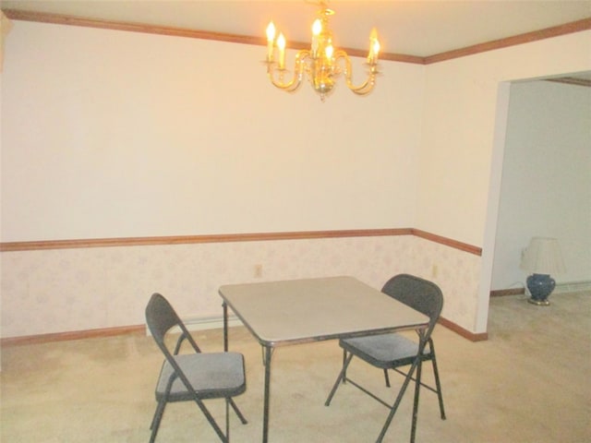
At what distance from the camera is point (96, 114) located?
3.24 metres

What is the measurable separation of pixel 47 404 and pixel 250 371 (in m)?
1.19

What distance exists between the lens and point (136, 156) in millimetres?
3367

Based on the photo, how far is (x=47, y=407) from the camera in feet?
8.23

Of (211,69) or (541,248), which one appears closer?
(211,69)

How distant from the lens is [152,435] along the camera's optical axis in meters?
2.01

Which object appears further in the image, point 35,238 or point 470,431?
point 35,238

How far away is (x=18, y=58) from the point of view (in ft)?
9.91

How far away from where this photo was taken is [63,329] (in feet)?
11.0

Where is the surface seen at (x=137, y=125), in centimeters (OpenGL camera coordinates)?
(-116, 71, -333)

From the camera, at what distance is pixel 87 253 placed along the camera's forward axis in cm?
333

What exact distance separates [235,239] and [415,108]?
2.03m

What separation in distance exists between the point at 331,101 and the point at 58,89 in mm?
2075

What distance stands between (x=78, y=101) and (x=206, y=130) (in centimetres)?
90

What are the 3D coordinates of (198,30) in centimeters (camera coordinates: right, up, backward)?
(-71, 140, -332)

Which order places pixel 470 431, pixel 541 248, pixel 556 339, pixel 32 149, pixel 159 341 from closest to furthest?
pixel 159 341 → pixel 470 431 → pixel 32 149 → pixel 556 339 → pixel 541 248

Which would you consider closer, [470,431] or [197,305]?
[470,431]

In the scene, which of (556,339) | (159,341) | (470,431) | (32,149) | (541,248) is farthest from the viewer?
(541,248)

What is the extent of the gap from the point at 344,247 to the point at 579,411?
206cm

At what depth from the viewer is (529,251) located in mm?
4516

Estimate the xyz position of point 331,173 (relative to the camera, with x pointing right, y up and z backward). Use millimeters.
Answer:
(308, 412, -3932)

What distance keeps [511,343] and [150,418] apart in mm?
2756

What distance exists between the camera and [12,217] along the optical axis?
10.3 feet
